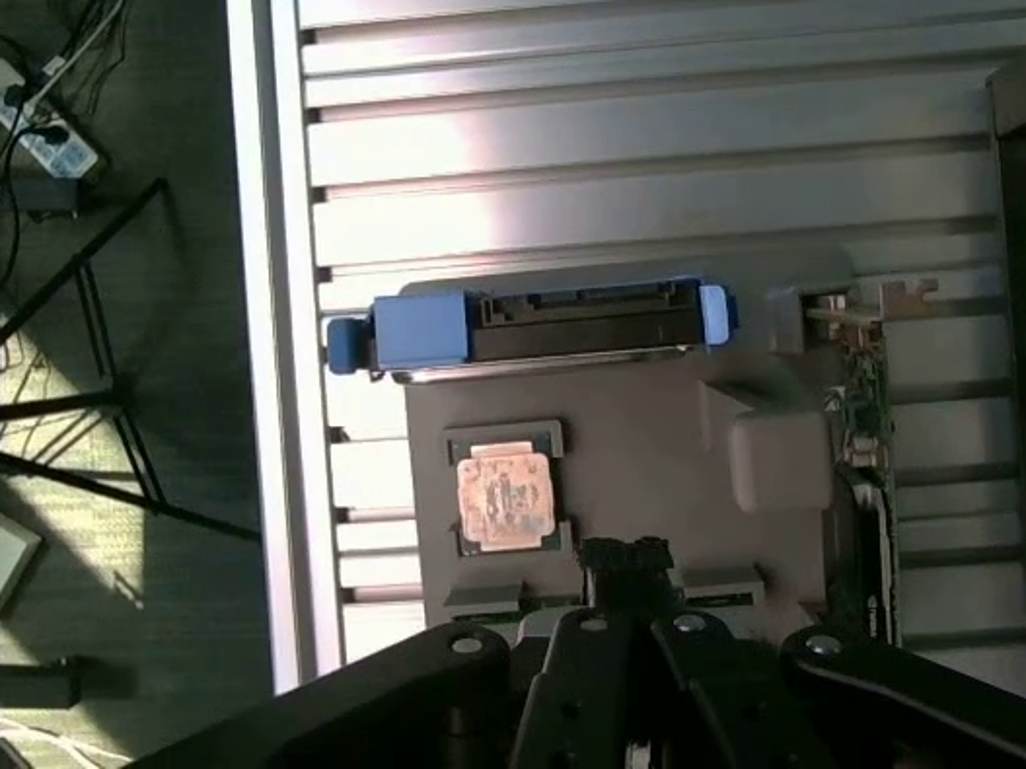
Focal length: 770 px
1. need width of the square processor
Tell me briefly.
Looks like 44 millimetres.
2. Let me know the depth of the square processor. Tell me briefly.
It's roughly 353 millimetres from the lens.
